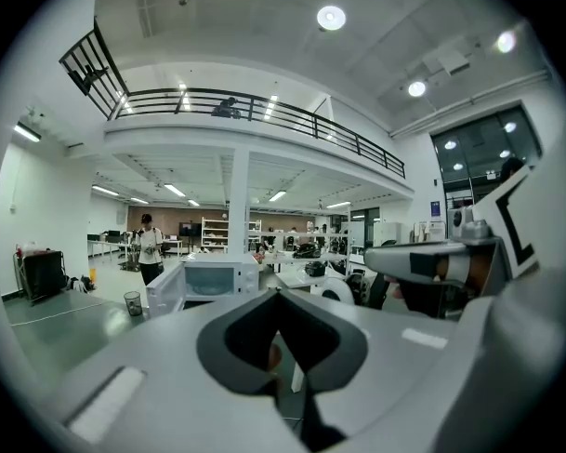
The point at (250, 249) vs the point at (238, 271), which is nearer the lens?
the point at (238, 271)

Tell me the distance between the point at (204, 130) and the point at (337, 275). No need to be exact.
roughly 3.2 metres

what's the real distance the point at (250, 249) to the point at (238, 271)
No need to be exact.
roughly 1.2 metres

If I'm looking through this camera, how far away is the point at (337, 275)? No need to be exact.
roughly 2.4 metres

